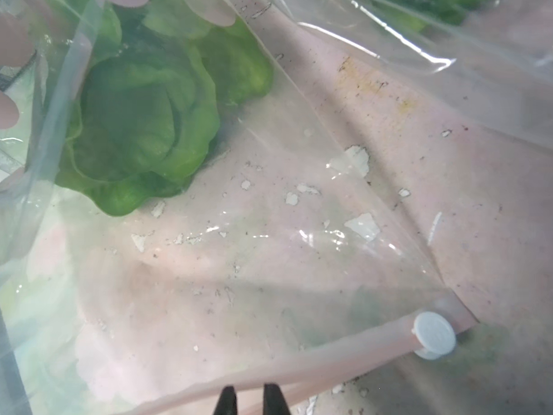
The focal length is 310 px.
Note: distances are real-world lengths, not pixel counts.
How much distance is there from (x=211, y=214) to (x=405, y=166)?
10.8 centimetres

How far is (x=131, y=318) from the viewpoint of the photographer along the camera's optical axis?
0.176 m

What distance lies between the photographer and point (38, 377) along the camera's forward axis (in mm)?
181

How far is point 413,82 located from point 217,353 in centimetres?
17.0

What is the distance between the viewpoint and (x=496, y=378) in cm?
12.8

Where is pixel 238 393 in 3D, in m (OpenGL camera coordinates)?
(-0.015, -0.068, -0.116)

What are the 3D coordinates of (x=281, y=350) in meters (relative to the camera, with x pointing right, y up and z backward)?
(0.002, -0.066, -0.150)

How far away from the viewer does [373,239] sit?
155mm

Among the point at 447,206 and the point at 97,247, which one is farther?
the point at 97,247

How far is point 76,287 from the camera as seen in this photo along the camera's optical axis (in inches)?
7.65

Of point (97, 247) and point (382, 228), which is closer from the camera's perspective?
point (382, 228)

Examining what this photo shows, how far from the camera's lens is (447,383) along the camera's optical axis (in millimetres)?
131

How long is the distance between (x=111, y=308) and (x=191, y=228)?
0.234ft

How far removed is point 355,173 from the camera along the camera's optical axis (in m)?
0.168

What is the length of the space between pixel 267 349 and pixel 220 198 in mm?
84

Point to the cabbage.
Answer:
(142, 128)

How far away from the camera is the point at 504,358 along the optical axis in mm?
129

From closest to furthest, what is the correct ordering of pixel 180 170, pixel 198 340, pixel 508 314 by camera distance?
pixel 508 314, pixel 198 340, pixel 180 170
